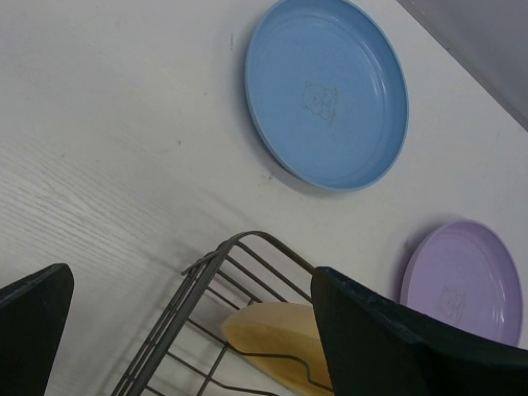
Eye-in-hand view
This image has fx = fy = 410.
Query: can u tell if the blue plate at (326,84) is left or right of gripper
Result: With respect to the fingers, the blue plate at (326,84) is located on the right.
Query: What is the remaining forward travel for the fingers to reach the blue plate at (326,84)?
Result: To be level with the blue plate at (326,84), the gripper must still advance 30.1 cm.
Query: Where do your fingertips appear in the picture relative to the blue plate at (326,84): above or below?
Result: In the picture, the fingertips are below the blue plate at (326,84).
